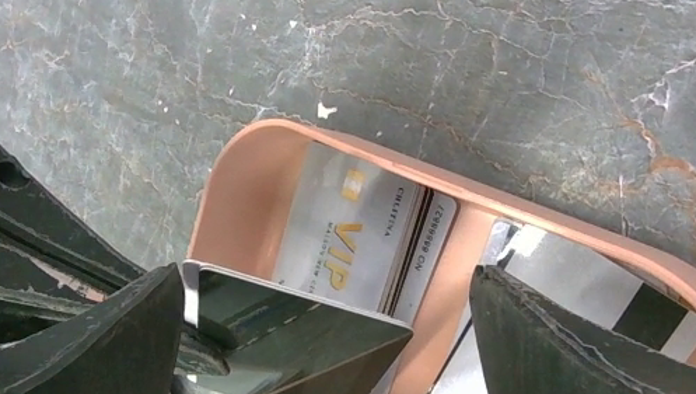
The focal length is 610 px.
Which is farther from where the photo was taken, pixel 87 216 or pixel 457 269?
pixel 87 216

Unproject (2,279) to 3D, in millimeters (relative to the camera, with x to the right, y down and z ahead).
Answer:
(-89, 21, 152)

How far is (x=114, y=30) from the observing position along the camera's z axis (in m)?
0.372

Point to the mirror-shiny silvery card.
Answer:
(301, 348)

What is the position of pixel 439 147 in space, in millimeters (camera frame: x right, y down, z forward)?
(33, -18, 221)

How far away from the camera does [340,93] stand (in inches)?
9.91

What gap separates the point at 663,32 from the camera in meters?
0.176

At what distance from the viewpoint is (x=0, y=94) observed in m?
0.484

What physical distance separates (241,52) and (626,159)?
0.609 ft

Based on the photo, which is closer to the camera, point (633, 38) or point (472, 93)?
point (633, 38)

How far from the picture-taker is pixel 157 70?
339mm

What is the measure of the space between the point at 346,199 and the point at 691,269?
11.6cm

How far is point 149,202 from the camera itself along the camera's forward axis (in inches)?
13.30

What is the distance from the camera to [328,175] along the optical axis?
0.234 metres

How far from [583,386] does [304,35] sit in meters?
0.214

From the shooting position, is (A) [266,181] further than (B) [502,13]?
Yes

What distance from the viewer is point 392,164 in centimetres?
18.0

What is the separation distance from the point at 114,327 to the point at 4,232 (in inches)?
3.18
